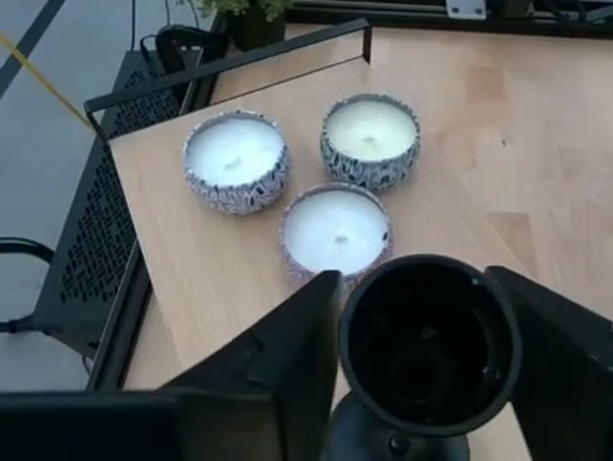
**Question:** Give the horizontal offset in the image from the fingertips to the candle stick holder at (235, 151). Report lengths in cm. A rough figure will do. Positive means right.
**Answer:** -9

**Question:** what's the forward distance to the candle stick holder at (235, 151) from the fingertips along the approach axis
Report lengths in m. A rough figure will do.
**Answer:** 0.18

